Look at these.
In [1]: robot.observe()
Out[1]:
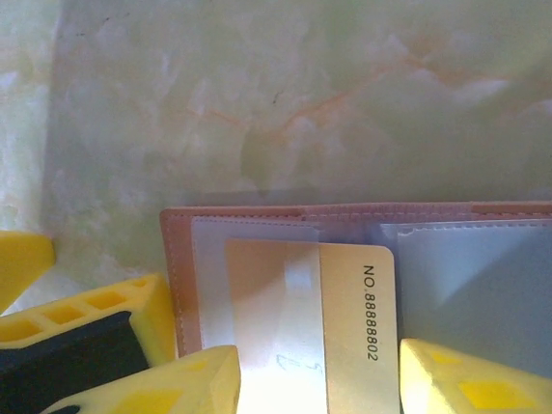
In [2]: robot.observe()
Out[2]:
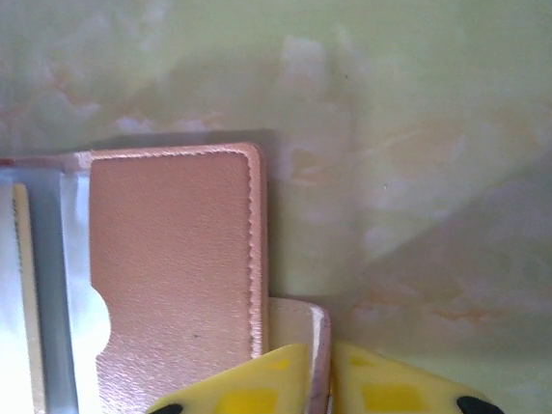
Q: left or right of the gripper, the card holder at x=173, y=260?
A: left
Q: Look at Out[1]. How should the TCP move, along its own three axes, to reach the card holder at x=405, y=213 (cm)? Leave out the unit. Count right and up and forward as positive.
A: [+2.3, +3.1, +2.0]
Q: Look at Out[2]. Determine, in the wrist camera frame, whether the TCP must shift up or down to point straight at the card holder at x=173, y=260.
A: up
